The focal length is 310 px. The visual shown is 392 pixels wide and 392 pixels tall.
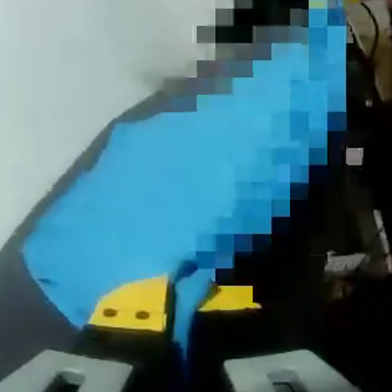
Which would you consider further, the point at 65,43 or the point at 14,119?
the point at 65,43

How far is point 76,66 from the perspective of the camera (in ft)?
2.639

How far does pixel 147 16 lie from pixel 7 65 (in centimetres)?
61.4

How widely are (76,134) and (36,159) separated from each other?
5.76 inches

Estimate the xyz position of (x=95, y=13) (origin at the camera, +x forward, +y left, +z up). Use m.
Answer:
(0.854, 0.339, 0.610)

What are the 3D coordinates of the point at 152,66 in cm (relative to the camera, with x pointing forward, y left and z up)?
(102.7, 15.5, 46.8)

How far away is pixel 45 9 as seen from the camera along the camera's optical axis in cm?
72.0

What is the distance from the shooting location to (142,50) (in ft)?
3.274

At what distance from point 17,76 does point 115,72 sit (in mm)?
338

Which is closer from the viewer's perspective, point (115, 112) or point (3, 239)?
point (3, 239)

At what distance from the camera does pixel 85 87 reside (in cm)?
82.5

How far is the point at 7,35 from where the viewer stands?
0.637 m

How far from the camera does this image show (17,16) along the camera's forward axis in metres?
0.655

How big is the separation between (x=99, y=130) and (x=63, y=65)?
0.226m

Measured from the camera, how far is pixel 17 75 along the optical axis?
0.668 metres

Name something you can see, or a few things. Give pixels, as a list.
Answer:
- blue cloth [193,184]

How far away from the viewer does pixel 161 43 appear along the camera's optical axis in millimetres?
1069
